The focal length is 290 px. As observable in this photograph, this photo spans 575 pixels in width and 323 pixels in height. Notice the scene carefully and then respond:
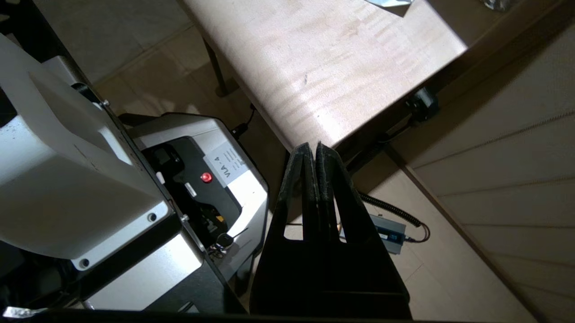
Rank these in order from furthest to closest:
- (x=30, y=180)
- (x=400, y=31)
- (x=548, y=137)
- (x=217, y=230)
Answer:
1. (x=217, y=230)
2. (x=548, y=137)
3. (x=400, y=31)
4. (x=30, y=180)

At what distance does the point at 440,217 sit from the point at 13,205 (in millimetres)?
1145

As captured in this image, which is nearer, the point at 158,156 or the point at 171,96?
the point at 158,156

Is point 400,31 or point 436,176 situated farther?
point 436,176

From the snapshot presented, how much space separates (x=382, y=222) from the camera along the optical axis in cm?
100.3

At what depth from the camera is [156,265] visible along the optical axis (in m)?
0.367

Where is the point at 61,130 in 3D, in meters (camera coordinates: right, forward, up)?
(-0.173, 0.217, 0.025)

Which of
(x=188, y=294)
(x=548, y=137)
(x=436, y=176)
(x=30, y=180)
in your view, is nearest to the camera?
(x=30, y=180)

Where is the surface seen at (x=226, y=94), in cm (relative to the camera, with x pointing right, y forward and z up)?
(-23.8, 109.6, 26.0)

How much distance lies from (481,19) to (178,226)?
0.445m

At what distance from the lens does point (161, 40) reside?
1.134 metres

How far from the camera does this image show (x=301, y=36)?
29.8cm

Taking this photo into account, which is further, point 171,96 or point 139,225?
point 171,96

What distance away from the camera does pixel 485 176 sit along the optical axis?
0.744 m

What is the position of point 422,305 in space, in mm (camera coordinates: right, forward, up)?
(470, 1012, -506)

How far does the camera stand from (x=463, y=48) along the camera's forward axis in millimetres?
309

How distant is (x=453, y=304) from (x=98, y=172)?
1.179 metres

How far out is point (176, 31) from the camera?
3.741ft

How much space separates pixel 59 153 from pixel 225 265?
625 millimetres

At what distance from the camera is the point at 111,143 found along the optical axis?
36.6cm

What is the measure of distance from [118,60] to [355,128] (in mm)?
1166

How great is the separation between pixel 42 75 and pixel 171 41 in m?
0.987

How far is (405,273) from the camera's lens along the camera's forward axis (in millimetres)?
1029
